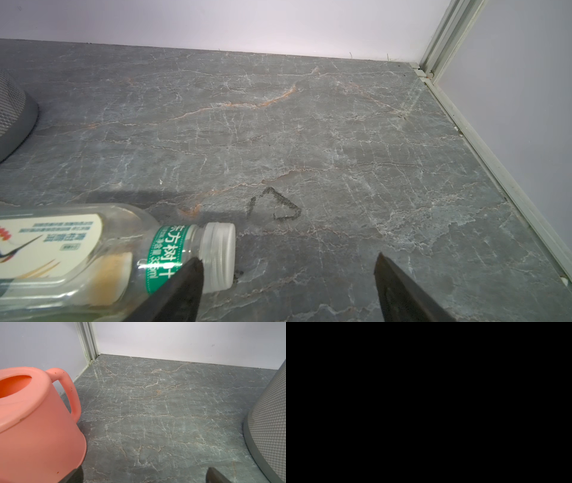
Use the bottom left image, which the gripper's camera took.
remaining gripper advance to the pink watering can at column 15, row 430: 0.020m
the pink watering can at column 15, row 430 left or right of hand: Left
